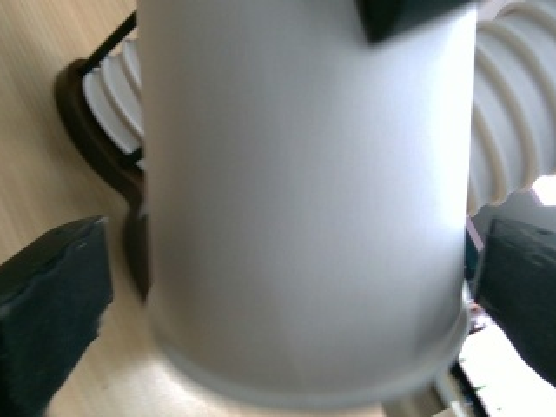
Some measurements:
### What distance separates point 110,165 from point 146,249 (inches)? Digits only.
2.1

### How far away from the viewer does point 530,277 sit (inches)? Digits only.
2.8

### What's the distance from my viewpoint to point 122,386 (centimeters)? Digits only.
15.3

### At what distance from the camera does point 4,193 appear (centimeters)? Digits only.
14.6

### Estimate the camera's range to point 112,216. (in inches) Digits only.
8.0

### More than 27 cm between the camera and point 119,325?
No

